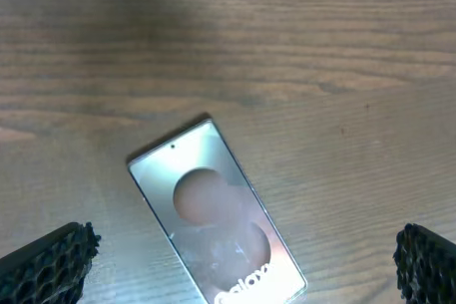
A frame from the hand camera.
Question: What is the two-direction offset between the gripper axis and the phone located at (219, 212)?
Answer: 0.8 inches to the left and 4.0 inches down

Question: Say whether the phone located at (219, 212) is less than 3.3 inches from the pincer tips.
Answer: No

